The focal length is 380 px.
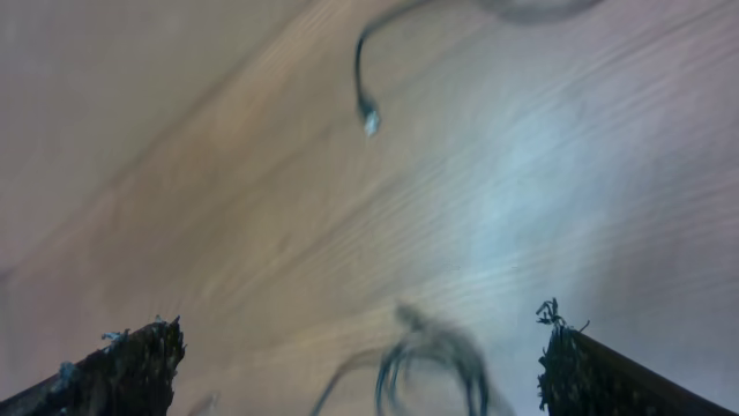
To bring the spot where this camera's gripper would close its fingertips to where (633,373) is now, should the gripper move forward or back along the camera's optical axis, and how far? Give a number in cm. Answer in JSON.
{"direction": "back", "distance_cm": 2.7}

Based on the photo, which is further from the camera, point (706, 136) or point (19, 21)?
point (19, 21)

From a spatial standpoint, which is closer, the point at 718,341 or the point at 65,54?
the point at 718,341

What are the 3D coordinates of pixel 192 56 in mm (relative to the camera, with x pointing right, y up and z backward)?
(-226, 195, -483)

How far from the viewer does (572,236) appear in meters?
0.324

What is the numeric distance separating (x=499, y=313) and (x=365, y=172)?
0.201 meters

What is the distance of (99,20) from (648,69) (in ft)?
1.732

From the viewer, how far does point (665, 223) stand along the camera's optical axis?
293mm

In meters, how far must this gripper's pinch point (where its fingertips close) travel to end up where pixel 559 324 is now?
0.296

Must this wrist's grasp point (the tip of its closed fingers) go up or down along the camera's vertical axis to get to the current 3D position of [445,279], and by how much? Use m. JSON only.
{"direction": "down", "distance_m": 0.039}

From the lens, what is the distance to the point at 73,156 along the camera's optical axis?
0.583m

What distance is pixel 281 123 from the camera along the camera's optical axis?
19.15 inches

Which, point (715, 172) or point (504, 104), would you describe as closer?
point (715, 172)

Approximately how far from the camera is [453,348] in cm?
37.2

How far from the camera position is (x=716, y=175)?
0.279m

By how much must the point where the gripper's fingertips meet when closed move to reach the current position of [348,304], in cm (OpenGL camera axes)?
(-2.1, -7.8, -33.7)

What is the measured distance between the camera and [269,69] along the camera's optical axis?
49.9 centimetres

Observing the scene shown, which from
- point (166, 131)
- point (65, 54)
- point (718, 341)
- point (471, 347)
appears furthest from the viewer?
point (166, 131)

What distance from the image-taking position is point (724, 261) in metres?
0.276

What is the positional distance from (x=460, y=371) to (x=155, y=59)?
0.508 metres

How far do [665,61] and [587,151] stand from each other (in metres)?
0.087

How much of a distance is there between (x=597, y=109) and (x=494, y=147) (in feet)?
0.291

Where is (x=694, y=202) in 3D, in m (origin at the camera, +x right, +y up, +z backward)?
(0.252, 0.003, -0.285)

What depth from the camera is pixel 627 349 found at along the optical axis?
0.995 ft

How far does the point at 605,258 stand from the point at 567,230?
3.6 cm

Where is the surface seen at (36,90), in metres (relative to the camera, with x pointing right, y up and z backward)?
(-0.398, 0.139, -0.448)

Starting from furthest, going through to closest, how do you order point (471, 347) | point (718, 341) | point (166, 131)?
point (166, 131) > point (471, 347) > point (718, 341)
